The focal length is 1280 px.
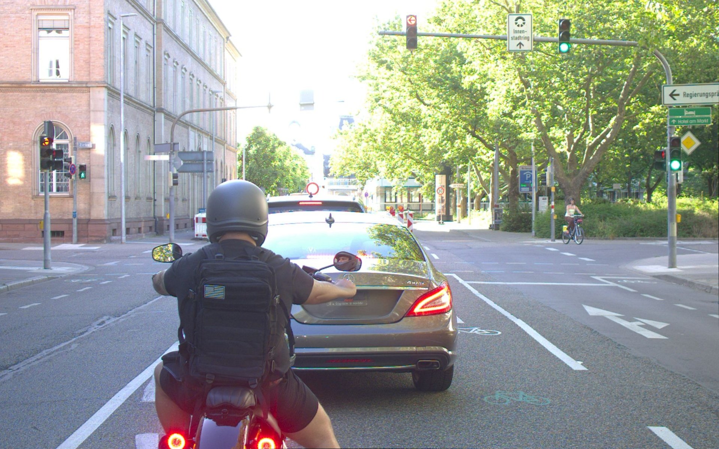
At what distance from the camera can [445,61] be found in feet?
230

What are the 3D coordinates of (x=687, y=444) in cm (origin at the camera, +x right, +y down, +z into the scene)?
(211, 143, 821)

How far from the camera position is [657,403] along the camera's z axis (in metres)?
9.90

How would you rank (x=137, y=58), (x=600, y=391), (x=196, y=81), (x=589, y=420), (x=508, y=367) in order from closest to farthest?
(x=589, y=420)
(x=600, y=391)
(x=508, y=367)
(x=137, y=58)
(x=196, y=81)

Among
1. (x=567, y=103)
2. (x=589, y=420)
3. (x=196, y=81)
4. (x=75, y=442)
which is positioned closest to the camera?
(x=75, y=442)

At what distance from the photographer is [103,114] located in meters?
48.3

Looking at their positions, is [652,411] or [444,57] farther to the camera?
[444,57]

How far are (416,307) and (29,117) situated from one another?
41392mm

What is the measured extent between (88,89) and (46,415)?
4018 centimetres

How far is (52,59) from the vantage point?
48.6 metres

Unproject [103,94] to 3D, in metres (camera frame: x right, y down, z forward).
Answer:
(-9.56, -4.71, 48.29)

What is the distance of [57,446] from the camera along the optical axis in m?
8.13

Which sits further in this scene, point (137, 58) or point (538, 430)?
point (137, 58)

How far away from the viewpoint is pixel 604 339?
14646 mm

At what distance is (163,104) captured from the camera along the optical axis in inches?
2308

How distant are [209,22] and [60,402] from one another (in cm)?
6780

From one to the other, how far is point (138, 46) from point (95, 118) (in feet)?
21.3

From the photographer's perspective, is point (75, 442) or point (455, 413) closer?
point (75, 442)

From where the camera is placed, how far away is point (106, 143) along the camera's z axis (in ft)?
158

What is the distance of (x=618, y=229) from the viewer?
53.2m

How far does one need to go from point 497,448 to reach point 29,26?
43.2 meters

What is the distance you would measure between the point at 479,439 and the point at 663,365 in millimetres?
4563

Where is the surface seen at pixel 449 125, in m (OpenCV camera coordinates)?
(5.40, -5.52, 75.33)
